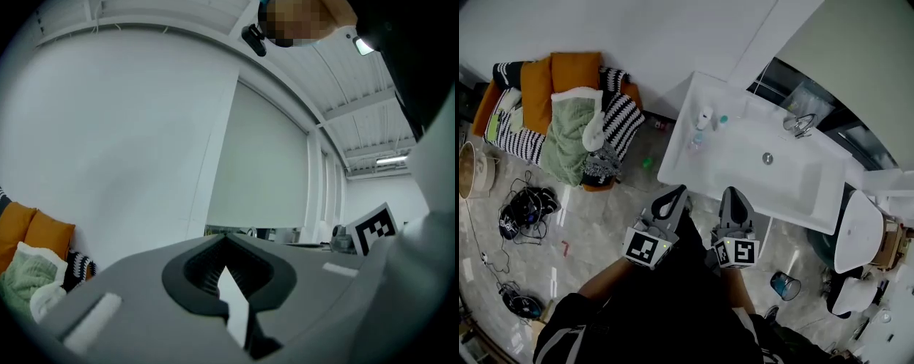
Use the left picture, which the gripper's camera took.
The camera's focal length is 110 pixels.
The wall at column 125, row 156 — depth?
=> 42.7 centimeters.
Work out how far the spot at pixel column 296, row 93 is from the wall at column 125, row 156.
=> 200.5 centimeters.
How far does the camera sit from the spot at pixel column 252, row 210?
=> 96.1 centimeters.
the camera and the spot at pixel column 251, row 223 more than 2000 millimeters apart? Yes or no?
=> No.
